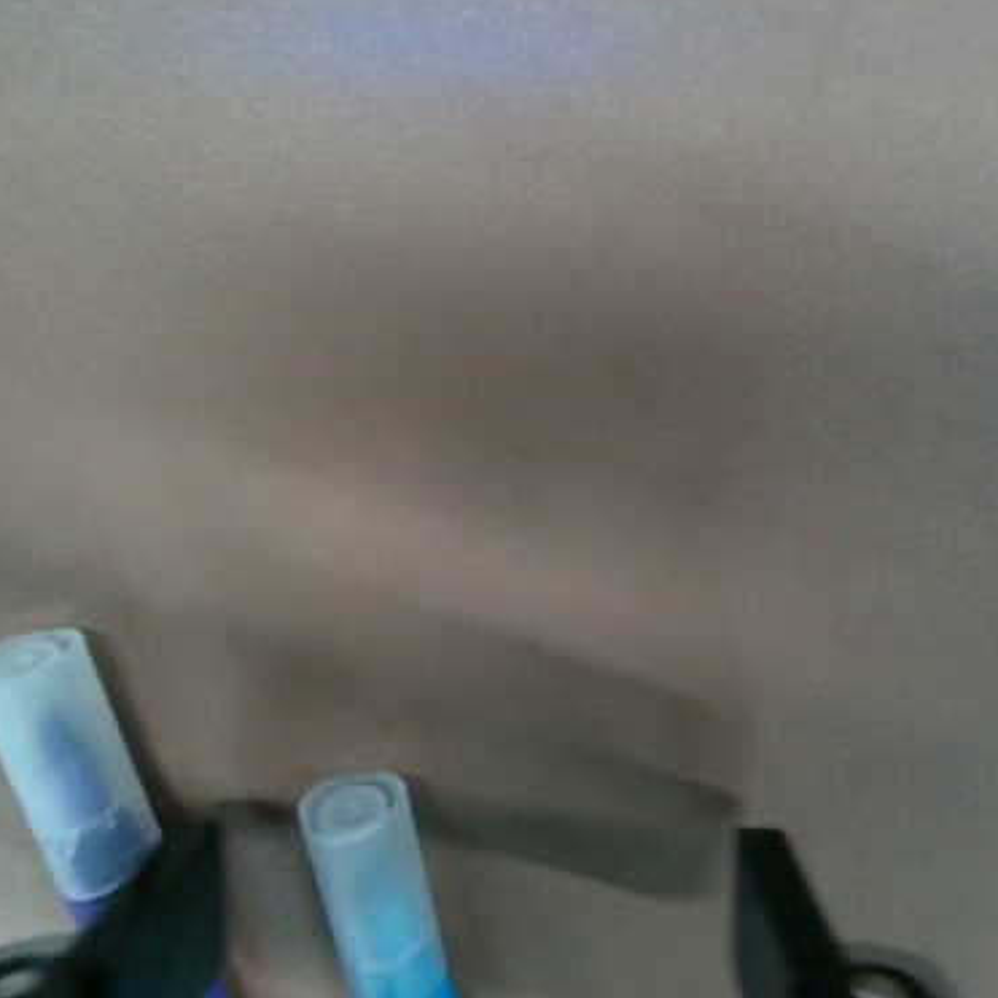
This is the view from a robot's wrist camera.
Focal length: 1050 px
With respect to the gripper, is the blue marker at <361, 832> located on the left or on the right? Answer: It's left for the blue marker at <361, 832>.
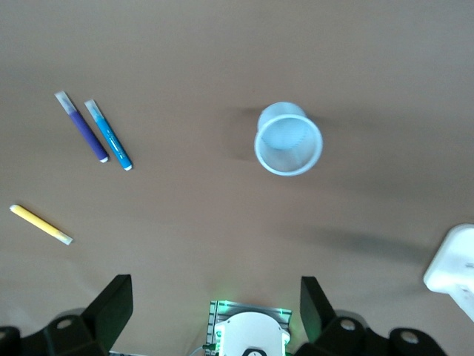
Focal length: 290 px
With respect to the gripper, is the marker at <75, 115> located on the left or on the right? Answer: It's left for the marker at <75, 115>.
